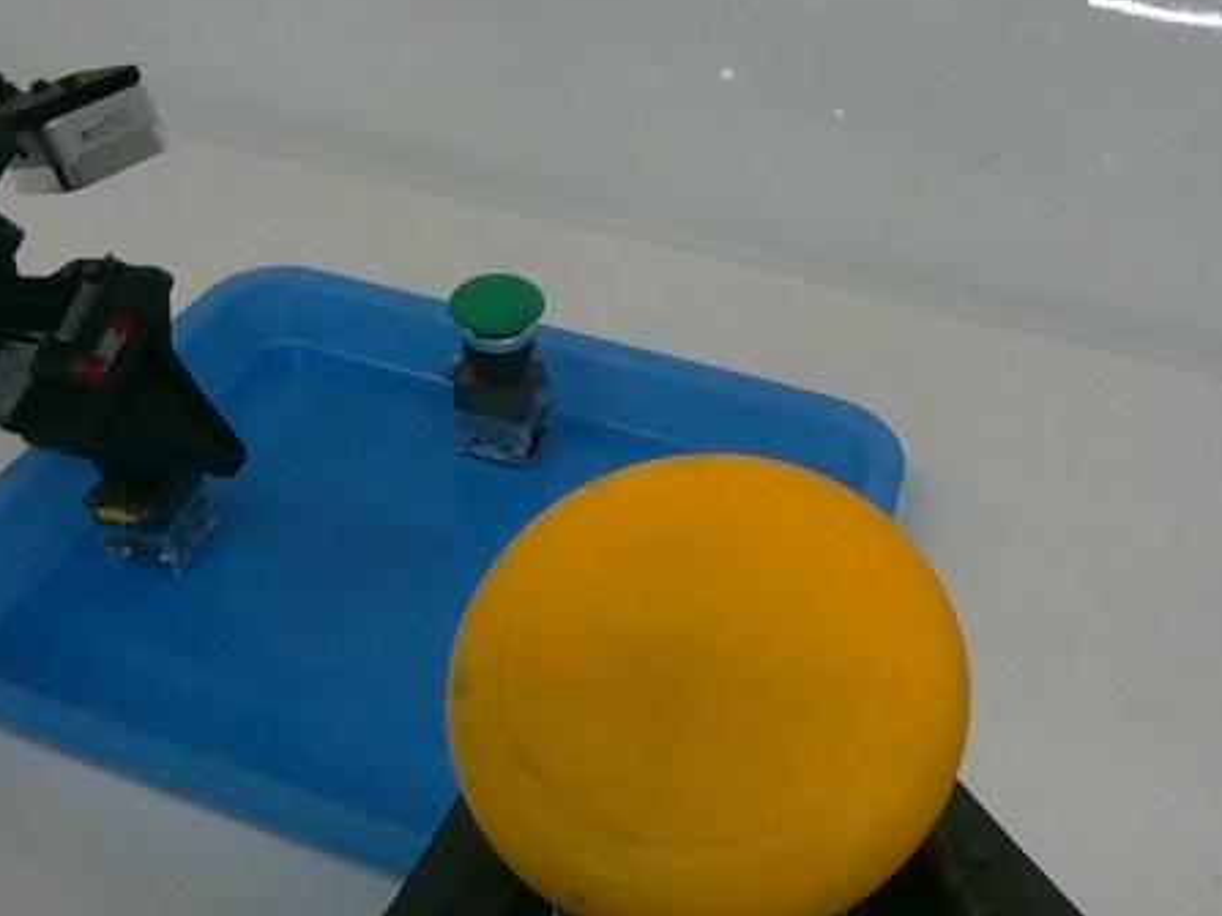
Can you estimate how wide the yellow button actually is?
3.6 centimetres.
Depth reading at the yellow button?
7.0 centimetres.
